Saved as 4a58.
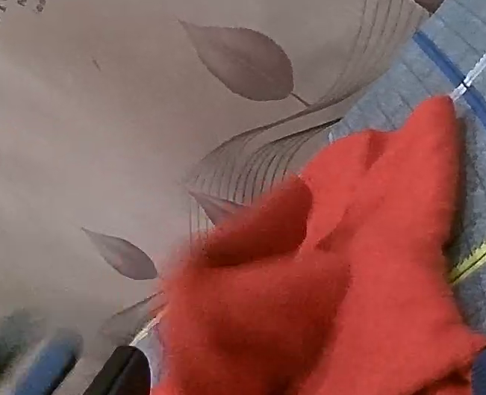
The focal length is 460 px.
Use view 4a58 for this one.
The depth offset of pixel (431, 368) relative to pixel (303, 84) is -8.4 in.
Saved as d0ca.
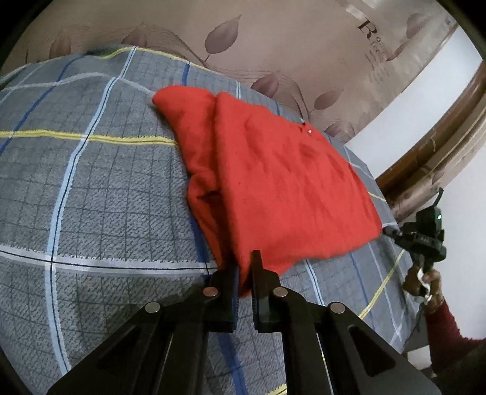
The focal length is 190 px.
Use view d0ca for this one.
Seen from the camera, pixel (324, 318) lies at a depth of 2.6 in.
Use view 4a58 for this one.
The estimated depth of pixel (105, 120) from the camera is 15.3 in.
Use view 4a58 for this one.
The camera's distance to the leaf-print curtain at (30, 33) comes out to 12.8 in.
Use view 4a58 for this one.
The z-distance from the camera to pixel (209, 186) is 16.8 in.
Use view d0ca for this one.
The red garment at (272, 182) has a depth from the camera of 7.4 in.
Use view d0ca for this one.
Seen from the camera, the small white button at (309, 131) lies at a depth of 14.9 in.
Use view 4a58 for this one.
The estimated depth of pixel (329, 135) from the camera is 14.6 in.
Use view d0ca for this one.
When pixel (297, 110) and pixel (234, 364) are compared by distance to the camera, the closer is pixel (234, 364).
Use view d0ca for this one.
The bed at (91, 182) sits 4.0 in from the camera.
